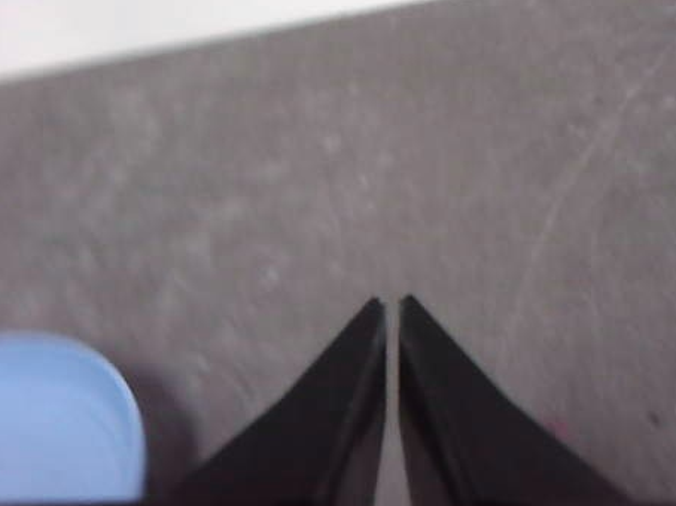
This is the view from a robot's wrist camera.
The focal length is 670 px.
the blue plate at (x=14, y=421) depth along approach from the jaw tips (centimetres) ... 13
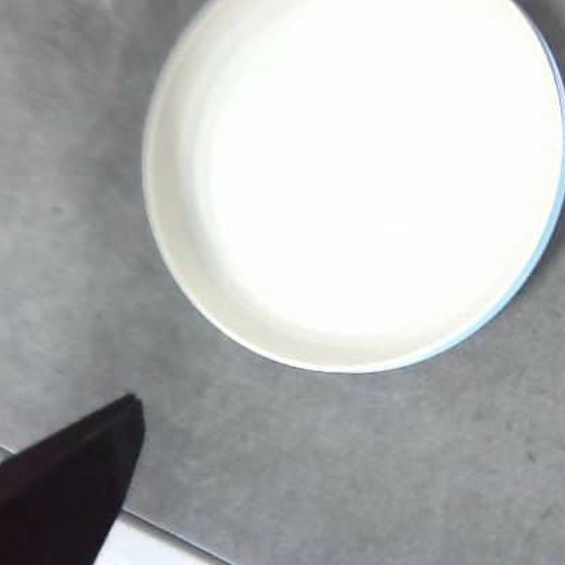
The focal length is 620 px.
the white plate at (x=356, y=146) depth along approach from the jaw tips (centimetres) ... 21
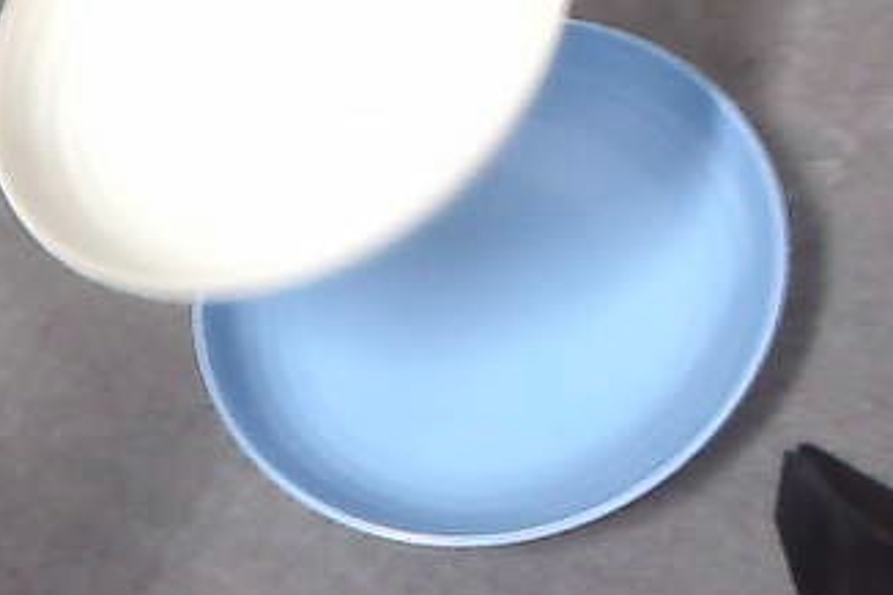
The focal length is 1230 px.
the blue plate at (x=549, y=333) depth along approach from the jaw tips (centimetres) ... 27
